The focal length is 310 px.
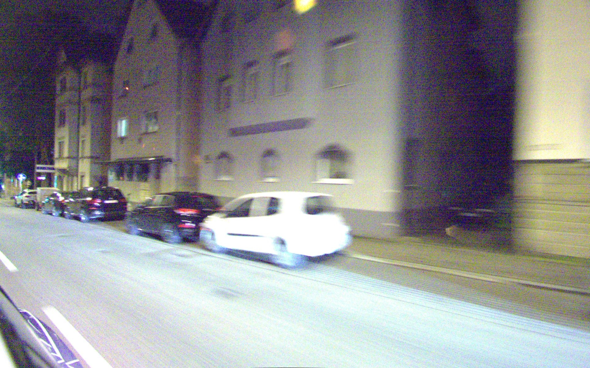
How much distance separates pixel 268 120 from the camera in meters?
11.1

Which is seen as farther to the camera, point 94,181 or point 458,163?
point 94,181

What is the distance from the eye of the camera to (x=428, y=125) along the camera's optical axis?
10.9 meters

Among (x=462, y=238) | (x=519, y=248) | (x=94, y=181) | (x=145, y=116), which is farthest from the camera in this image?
(x=94, y=181)

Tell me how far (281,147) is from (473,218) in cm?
775

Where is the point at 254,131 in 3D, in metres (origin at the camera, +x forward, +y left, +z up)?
(12.19, 1.43, 1.98)

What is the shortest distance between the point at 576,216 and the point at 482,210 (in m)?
5.89

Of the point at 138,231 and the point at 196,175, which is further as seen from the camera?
the point at 196,175

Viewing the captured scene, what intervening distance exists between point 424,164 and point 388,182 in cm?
298

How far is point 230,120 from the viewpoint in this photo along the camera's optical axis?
1259cm

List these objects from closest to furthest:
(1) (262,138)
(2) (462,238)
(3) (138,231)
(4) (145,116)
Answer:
(2) (462,238)
(3) (138,231)
(1) (262,138)
(4) (145,116)

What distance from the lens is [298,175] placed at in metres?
10.7

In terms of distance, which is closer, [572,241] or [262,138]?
[572,241]

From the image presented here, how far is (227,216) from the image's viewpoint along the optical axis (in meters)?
7.18

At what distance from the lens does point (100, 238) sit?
9.57 metres

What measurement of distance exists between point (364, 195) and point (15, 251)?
9.05m

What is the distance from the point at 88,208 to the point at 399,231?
1333 centimetres

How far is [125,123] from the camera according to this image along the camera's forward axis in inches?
877

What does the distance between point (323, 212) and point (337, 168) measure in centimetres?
417

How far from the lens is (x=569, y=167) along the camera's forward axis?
6.20m

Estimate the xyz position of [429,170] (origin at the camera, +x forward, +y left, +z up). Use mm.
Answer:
(11131, -5044, 462)

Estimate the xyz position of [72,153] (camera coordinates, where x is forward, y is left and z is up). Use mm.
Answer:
(27990, 19899, 2613)

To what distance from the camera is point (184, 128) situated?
1755 centimetres
